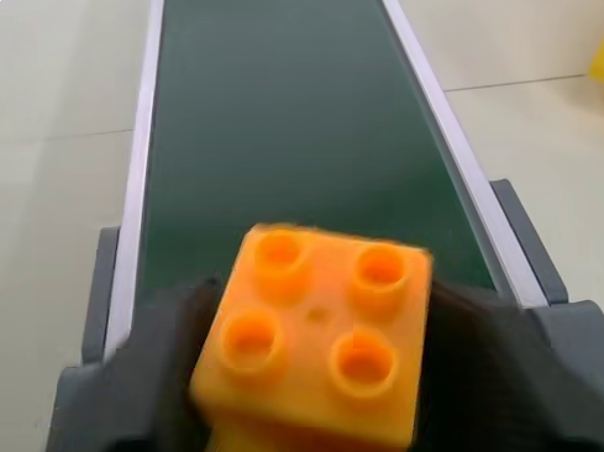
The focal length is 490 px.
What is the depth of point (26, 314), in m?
0.194
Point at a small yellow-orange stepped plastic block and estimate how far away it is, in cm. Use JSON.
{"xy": [311, 357], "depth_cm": 7.3}
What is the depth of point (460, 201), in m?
0.115
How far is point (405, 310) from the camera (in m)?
0.078
